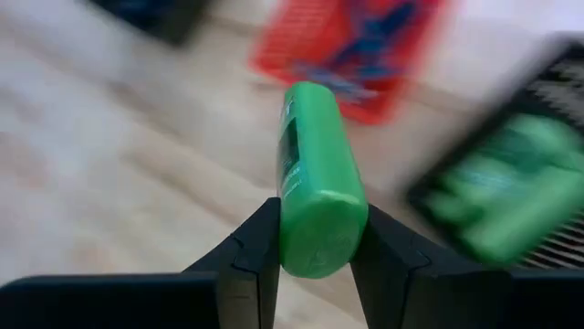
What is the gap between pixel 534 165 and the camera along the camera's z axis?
0.674 feet

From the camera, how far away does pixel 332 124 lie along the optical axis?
0.109 meters

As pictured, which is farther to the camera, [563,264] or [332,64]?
[332,64]

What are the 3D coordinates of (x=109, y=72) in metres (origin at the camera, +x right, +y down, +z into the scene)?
(-0.208, -0.104, 0.339)

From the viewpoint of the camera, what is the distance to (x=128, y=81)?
1.080ft

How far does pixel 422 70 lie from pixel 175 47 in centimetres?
24.5

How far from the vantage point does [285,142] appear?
10.8cm

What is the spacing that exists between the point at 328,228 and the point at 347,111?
17.6 cm

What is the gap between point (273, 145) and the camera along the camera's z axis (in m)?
0.272

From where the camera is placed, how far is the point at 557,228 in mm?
195

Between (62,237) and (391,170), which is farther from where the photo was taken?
(62,237)

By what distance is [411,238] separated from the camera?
74 millimetres

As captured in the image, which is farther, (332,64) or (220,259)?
(332,64)

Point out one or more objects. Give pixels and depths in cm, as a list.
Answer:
- bright green pack (313, 156): 9.1 cm
- red basket (366, 46): 25.0 cm

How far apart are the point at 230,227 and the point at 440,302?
231 millimetres

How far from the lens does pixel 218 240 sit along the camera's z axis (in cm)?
26.9

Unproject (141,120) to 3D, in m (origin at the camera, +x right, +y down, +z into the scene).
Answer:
(-0.158, -0.046, 0.315)

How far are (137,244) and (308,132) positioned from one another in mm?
260
